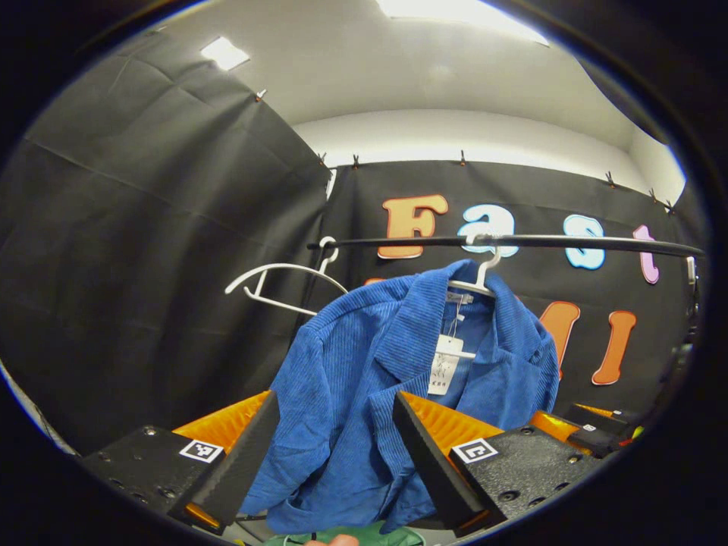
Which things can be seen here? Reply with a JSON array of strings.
["blue corduroy jacket", "white hangers", "black rail", "white paper tag", "colourful letters", "black sheeting", "clips", "ceiling lights", "black and orange gripper jaws"]
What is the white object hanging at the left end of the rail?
An empty clothes hanger
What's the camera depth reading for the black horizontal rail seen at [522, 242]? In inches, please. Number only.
10.7
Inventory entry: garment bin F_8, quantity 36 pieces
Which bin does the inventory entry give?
F_8
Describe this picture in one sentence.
A blue corduroy jacket with a paper tag hangs on a white hanger from a dark rail, next to an empty hanger, with black sheeting and colourful letters behind and gripper jaws in the foreground.
